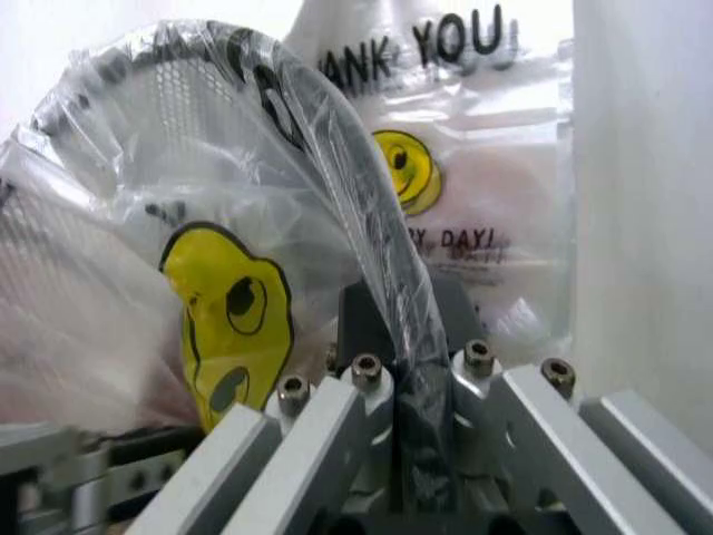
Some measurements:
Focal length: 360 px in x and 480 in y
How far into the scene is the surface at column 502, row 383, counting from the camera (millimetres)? The depth is 81 millimetres.
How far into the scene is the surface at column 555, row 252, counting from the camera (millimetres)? The depth is 323 millimetres.
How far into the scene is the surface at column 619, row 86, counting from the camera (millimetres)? The depth is 329 millimetres.
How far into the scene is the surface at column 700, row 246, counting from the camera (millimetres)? The depth is 348 millimetres.
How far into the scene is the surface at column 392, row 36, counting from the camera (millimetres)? The depth is 352 millimetres.
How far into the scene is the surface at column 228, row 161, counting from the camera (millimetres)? The depth is 147 millimetres.
